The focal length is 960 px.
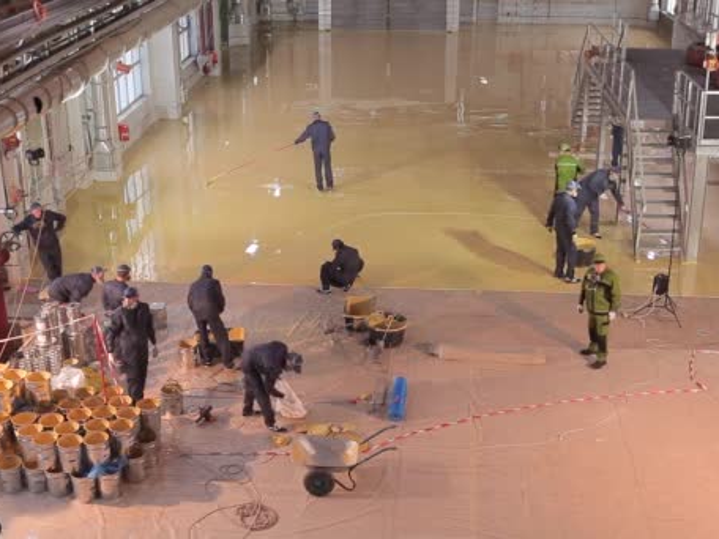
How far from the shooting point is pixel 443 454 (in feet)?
37.1

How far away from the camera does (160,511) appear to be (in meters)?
10.3

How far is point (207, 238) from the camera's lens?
713 inches

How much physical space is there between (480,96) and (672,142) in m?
13.3

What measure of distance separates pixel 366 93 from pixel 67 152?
1215 cm

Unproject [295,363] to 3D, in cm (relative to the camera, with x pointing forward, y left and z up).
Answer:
(1123, 74, -109)

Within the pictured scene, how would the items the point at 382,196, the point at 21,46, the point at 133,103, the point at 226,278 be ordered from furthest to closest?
the point at 133,103
the point at 382,196
the point at 226,278
the point at 21,46

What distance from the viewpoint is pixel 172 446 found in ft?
37.5

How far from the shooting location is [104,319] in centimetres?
1404

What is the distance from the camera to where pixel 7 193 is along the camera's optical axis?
15.7m

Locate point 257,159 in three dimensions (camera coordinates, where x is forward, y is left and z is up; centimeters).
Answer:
(2296, 242, 261)

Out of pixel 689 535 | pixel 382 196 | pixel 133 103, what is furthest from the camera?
pixel 133 103

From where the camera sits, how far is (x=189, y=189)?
818 inches

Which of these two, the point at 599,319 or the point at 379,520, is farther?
the point at 599,319

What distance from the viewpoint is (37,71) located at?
40.4 feet

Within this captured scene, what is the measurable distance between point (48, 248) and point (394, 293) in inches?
217

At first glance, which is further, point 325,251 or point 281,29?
point 281,29

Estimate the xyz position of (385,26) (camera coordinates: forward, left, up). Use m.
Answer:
(42.68, -1.15, 10.80)

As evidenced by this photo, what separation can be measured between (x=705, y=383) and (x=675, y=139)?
5.52 m

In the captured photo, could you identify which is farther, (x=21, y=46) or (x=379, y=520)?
(x=21, y=46)

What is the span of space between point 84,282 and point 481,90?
64.8 ft

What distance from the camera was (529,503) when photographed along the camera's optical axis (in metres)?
10.4

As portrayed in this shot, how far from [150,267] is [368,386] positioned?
576cm
